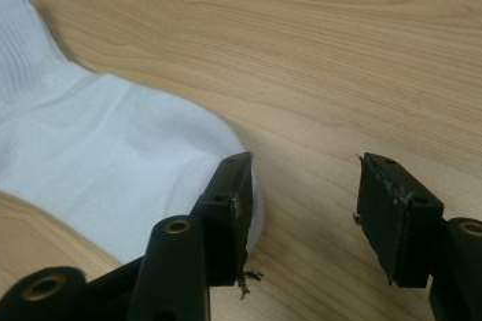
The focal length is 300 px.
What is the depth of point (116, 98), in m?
0.182
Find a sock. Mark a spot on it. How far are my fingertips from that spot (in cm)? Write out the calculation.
Where the fingertips would meet: at (300, 181), depth ~ 11.2 cm
Sock: at (106, 150), depth ~ 16.6 cm
Forward = object depth - fingertip depth = 16.6 - 11.2 = 5.4 cm
Right of the fingertips ~ -10.4 cm
Down from the fingertips ~ -1.4 cm
Straight-line distance = sqrt(forward**2 + right**2 + down**2) = sqrt(5.4**2 + (-10.4)**2 + (-1.4)**2) = 11.8 cm
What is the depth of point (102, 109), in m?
0.179
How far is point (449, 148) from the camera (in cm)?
13.3
